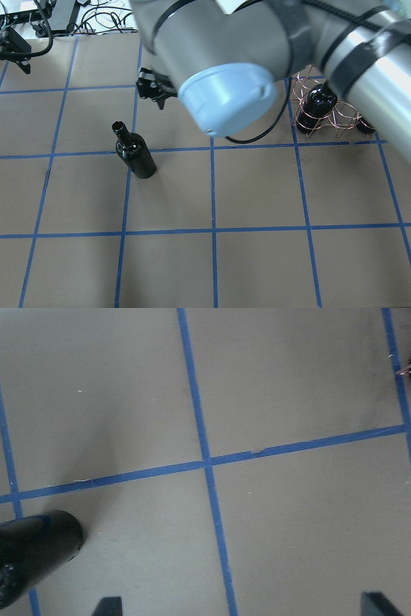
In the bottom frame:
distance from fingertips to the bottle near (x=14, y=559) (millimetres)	235
